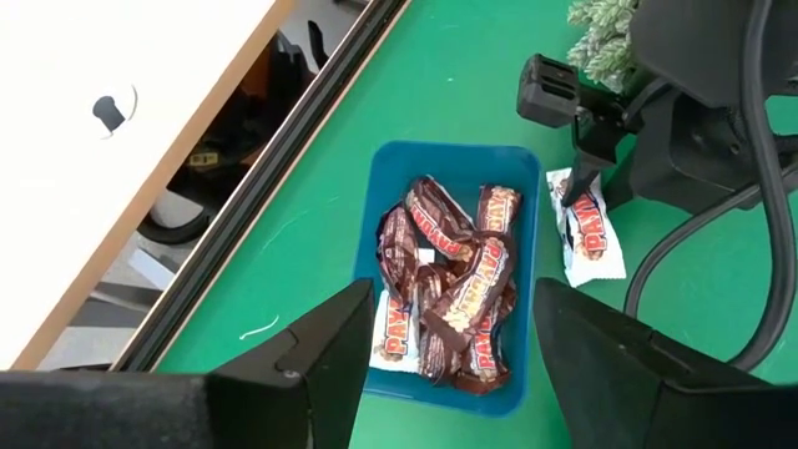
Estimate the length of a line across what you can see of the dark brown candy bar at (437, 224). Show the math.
True size ≈ 3.8 cm
Edge pixels: (425, 235), (459, 205)
Size in pixels = √((459 − 425)² + (235 − 205)²) = 45 px
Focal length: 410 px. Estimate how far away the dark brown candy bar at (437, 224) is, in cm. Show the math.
Depth = focal length × true size ÷ size in pixels = 410 × 3.8 ÷ 45 = 34.6 cm
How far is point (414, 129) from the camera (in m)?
0.39
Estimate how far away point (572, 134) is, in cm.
26.5
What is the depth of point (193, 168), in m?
0.89
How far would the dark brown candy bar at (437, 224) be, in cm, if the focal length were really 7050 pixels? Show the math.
Depth = focal length × true size ÷ size in pixels = 7050 × 3.8 ÷ 45 = 595.3 cm
